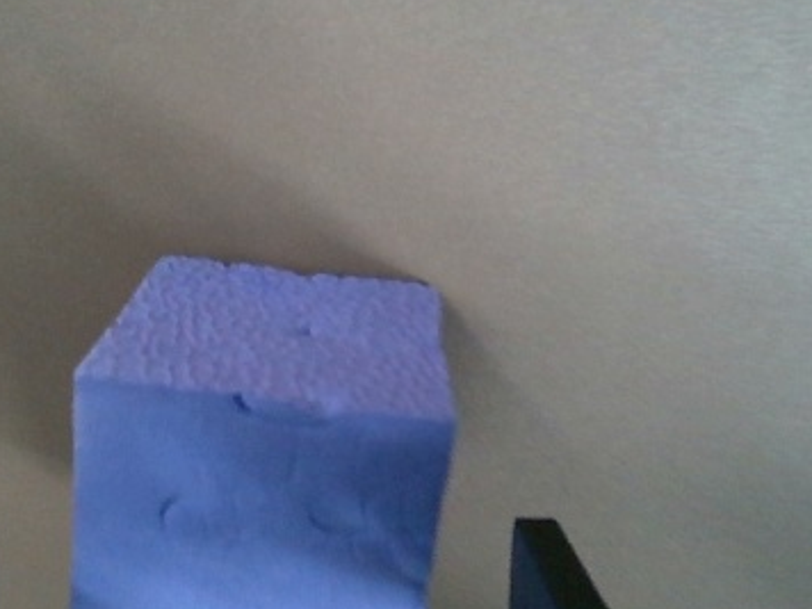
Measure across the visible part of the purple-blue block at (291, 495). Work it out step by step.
True span ≈ 5.3 cm
Edges: (77, 472), (438, 511)
Span in the image = √((438 - 77)² + (511 - 472)²) = 363 px
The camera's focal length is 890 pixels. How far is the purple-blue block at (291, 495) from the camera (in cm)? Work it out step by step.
Depth = focal length · true span / span in the image = 890 · 5.3 / 363 = 13.0 cm
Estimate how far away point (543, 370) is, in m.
0.187
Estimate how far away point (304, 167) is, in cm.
17.9
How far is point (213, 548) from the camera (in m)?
0.131
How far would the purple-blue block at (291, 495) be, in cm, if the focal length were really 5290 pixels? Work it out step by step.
Depth = focal length · true span / span in the image = 5290 · 5.3 / 363 = 77.2 cm
